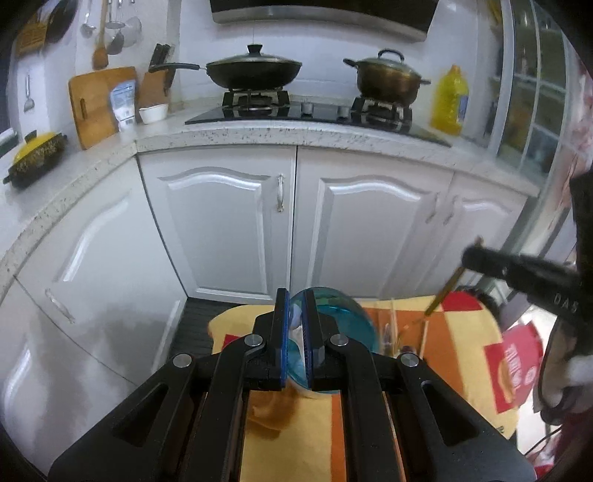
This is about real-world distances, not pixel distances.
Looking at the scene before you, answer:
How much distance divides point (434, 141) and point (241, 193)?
1.832 ft

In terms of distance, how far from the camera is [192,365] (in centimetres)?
6.3

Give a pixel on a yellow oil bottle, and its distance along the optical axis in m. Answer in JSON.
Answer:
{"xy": [450, 100], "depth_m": 0.686}

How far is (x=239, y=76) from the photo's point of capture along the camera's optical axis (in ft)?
1.76

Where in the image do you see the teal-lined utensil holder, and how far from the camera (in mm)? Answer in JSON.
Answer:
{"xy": [348, 323], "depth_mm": 277}

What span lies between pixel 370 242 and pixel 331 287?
0.796 feet

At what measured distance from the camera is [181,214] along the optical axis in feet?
2.09

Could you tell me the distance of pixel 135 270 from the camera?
1.818 feet

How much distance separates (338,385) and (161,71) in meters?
1.02

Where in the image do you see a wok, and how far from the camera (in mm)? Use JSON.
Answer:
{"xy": [252, 71], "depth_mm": 520}

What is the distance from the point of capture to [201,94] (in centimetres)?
86.3

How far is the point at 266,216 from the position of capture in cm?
63.2

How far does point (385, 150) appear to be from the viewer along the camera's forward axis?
466 mm

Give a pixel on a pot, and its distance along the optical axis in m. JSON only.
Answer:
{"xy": [386, 78], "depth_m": 0.538}

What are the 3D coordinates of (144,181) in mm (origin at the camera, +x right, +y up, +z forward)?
(-441, 180, 557)

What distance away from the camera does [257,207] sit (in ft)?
2.02

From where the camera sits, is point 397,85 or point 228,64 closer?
point 228,64

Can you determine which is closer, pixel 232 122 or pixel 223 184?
pixel 232 122

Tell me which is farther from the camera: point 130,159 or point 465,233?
point 465,233

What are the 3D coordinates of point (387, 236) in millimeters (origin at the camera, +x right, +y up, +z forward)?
(290, 18, 664)

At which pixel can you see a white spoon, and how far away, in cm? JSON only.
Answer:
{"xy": [295, 320], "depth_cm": 12.2}

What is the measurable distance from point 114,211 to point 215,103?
732 millimetres
